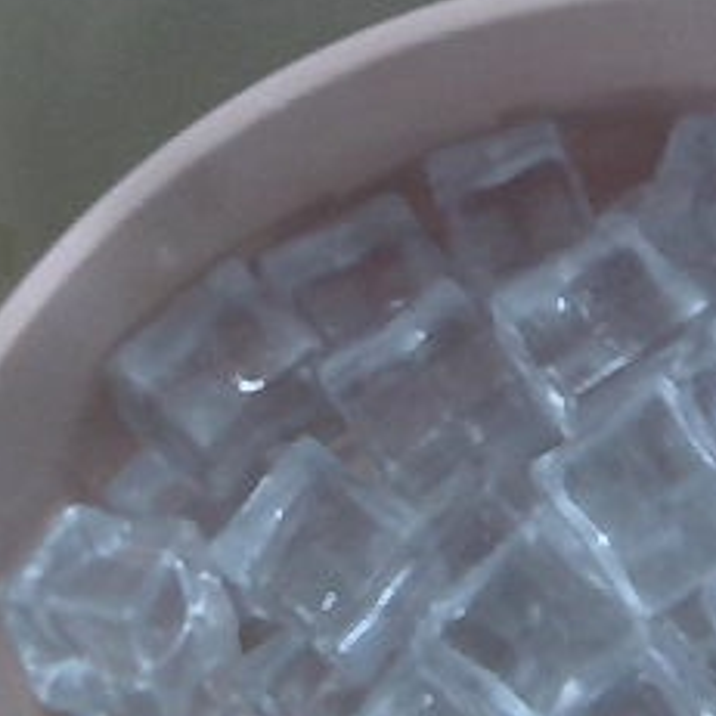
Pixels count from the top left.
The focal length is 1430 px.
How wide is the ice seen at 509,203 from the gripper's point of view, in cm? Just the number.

1.9

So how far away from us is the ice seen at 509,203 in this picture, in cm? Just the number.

20.0

